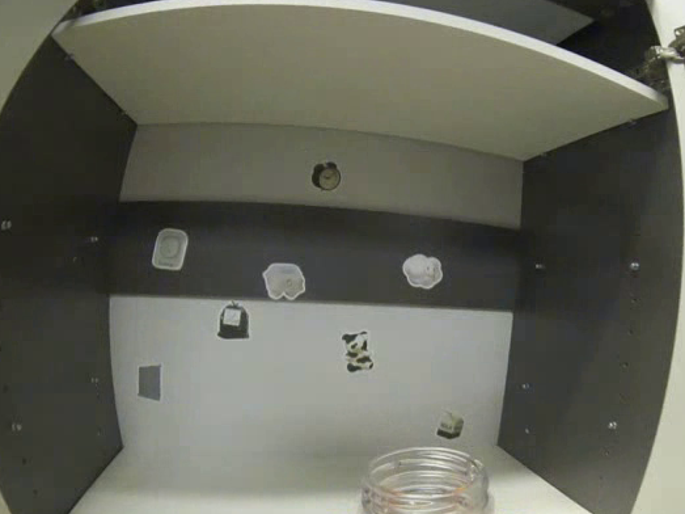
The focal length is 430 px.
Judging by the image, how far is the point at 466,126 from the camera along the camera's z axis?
16.46 inches

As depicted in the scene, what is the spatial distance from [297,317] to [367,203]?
15.8cm

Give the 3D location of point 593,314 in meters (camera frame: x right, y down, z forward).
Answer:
(0.224, 0.051, 0.324)

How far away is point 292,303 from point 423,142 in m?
0.26

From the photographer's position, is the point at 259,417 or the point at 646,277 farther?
the point at 259,417

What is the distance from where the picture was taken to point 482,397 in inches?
17.99

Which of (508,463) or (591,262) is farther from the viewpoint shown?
(508,463)

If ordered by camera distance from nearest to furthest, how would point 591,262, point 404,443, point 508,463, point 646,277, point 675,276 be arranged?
point 675,276
point 646,277
point 591,262
point 508,463
point 404,443

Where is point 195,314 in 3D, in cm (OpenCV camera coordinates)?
(-15.9, 6.2, 43.0)

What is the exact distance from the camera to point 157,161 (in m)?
0.44

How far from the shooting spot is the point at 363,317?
17.54 inches

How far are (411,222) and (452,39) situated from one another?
0.24m

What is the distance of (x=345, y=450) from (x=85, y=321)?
0.33 metres

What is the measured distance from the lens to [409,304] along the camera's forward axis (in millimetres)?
452

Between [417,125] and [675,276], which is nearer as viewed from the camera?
[675,276]

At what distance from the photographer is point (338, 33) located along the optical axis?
0.27 metres

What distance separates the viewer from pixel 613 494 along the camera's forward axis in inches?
9.25

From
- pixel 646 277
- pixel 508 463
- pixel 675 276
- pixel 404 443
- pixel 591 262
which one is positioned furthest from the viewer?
pixel 404 443

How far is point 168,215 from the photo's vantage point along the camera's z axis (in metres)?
0.43

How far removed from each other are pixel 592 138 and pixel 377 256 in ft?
0.88

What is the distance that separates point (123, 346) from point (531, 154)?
0.53 metres

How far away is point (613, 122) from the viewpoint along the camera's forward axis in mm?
319

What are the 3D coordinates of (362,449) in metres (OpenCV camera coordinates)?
(0.016, 0.248, 0.436)
